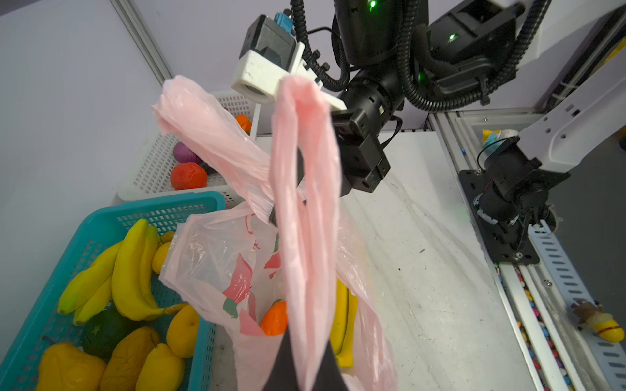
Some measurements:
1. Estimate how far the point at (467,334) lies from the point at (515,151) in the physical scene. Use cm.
27.2
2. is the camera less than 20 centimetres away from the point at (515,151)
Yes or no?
no
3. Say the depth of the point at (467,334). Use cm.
33.2
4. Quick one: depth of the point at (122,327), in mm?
342
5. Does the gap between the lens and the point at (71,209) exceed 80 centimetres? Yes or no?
no
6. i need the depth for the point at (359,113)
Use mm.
173
